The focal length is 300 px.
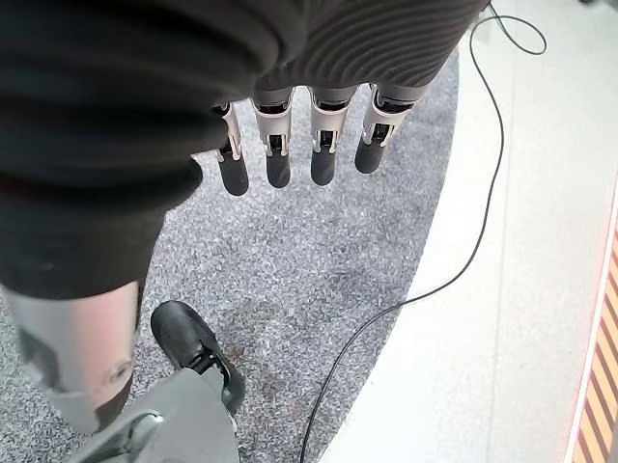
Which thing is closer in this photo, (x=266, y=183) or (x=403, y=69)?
(x=403, y=69)

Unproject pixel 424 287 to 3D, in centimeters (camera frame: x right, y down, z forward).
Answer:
(26.1, 7.8, 60.7)

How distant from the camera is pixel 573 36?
987 mm

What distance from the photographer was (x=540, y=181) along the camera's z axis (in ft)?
2.50

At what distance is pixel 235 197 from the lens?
22.78 inches

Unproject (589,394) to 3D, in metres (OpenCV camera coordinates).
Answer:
(0.586, 0.289, 0.597)

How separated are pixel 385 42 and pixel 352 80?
0.84 inches

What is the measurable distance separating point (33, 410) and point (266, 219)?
446 mm

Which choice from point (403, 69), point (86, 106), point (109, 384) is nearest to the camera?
point (86, 106)

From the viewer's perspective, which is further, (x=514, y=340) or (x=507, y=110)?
(x=507, y=110)

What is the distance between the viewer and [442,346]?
58.1 cm

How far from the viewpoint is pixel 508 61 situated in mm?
875

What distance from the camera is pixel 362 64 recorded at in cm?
9.8

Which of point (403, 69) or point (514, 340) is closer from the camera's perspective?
point (403, 69)

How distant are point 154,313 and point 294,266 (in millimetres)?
244

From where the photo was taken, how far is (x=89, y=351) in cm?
5.9

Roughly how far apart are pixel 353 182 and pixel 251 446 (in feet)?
1.68

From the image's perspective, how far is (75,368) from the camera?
0.06 meters

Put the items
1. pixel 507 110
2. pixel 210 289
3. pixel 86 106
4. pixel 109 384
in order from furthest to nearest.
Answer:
pixel 507 110 > pixel 210 289 > pixel 109 384 > pixel 86 106

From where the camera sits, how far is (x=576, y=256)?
0.71 m

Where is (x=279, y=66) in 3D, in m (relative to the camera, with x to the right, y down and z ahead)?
(-0.003, -0.036, 0.061)

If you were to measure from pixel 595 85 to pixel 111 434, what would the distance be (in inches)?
56.21

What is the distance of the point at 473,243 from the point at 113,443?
0.70 meters
